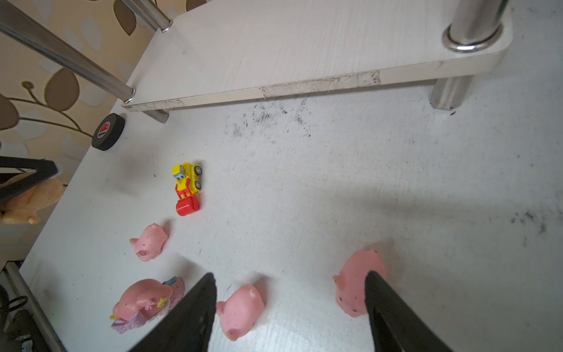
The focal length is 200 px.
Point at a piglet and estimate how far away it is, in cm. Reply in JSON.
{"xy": [239, 312], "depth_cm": 18.1}
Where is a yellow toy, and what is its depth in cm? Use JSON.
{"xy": [186, 172], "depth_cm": 27.7}
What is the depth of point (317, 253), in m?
0.19
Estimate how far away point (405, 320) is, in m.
0.07
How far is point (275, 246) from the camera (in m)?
0.21
